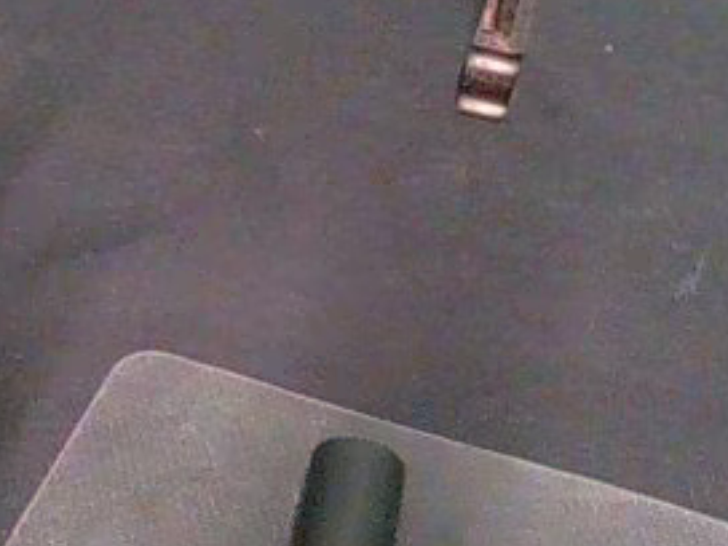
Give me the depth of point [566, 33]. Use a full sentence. In this image, the depth of point [566, 33] is roughly 13.3 in.
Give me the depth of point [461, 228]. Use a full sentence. In this image, the depth of point [461, 228] is roughly 10.8 in.
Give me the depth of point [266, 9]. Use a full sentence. In this image, the depth of point [266, 9] is roughly 13.2 in.
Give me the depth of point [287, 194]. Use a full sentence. In this image, the depth of point [287, 194] is roughly 10.9 in.
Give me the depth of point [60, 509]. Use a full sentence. In this image, the depth of point [60, 509] is roughly 8.1 in.
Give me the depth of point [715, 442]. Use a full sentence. In this image, the depth of point [715, 442] is roughly 9.2 in.
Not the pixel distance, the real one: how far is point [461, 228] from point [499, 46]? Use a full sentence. The vector from point [461, 228] to point [499, 46] has a length of 2.2 in.
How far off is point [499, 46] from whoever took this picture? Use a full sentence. The camera depth at point [499, 46] is 11.7 in.
